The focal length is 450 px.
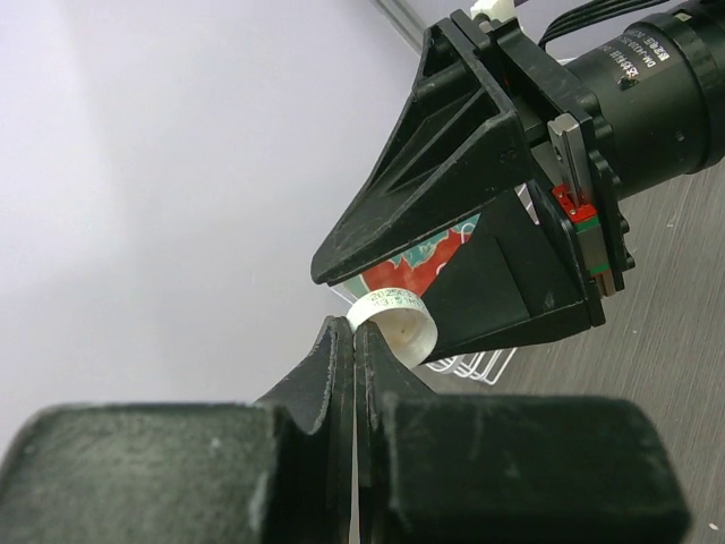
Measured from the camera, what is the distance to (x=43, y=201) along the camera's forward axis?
1.797 ft

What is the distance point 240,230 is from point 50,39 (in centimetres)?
32.7

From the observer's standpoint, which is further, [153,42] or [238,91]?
[238,91]

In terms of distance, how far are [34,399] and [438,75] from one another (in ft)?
2.093

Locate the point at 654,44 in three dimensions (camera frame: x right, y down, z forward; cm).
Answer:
(9.6, -7.6, 14.5)

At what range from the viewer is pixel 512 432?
0.112 feet

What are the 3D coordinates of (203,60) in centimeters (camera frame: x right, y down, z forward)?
(-22.8, -30.3, 62.6)

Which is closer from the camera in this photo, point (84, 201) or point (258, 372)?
point (84, 201)

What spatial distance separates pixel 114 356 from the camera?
60.1cm

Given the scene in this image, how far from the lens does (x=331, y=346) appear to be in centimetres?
12.3

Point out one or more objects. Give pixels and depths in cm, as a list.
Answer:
- white cap (397, 323): 15.7 cm

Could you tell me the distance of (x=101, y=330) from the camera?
590 millimetres

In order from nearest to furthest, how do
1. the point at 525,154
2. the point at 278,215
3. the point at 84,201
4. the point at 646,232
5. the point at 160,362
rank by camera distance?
the point at 525,154 < the point at 646,232 < the point at 84,201 < the point at 160,362 < the point at 278,215

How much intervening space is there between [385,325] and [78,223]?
0.563m

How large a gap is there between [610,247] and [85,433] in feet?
0.511

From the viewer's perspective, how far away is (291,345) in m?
0.735

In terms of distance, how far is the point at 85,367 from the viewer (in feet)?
1.915

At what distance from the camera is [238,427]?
1.33 inches
